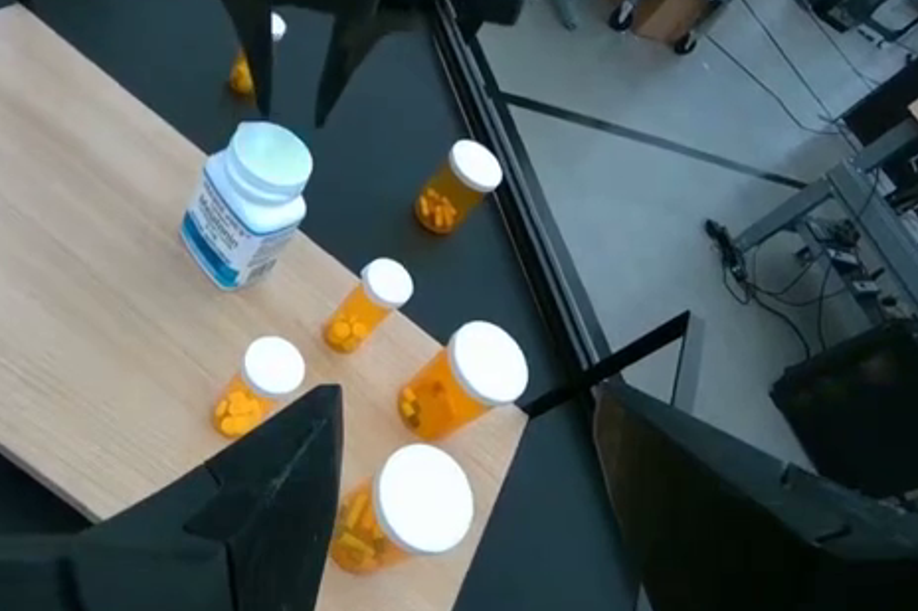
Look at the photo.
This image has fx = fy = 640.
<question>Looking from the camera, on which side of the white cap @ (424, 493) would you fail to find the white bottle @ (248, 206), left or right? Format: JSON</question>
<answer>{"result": "right"}</answer>
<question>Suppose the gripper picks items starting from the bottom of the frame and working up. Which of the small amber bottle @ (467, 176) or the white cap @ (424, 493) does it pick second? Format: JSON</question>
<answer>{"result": "the small amber bottle"}</answer>
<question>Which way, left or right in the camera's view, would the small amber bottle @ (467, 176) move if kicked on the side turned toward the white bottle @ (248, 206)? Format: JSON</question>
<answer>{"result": "right"}</answer>
